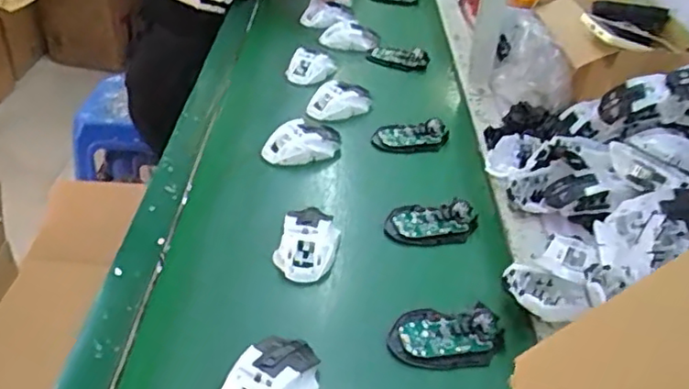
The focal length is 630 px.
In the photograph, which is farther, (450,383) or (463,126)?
(463,126)

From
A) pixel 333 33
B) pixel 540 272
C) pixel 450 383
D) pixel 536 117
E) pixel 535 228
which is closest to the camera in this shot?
pixel 450 383

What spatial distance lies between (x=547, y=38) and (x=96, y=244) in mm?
895

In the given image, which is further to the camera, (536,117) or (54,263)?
(54,263)

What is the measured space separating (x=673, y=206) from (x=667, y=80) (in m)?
0.18

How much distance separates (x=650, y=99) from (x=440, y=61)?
0.45 meters

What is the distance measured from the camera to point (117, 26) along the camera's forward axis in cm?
216.0

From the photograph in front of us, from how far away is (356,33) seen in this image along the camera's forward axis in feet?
3.84

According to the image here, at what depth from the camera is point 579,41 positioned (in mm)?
883

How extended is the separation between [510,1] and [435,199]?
471mm

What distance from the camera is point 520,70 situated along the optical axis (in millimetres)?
952

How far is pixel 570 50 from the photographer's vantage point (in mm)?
907

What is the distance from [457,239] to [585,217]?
0.527 feet

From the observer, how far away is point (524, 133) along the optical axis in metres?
0.90

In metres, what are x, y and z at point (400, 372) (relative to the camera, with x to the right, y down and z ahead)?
(0.054, 0.171, 0.610)

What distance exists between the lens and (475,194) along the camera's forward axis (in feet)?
2.66

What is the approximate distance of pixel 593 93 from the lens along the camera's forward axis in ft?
2.96

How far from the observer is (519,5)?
1.06m

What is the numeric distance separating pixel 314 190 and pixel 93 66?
2.00 metres

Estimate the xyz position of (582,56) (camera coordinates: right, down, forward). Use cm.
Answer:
(33.9, -19.7, 90.4)

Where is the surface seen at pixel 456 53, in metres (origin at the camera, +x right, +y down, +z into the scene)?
(0.214, -0.269, 1.210)

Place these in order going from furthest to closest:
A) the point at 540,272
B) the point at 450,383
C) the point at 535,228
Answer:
1. the point at 535,228
2. the point at 540,272
3. the point at 450,383

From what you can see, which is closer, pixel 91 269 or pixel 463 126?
pixel 463 126
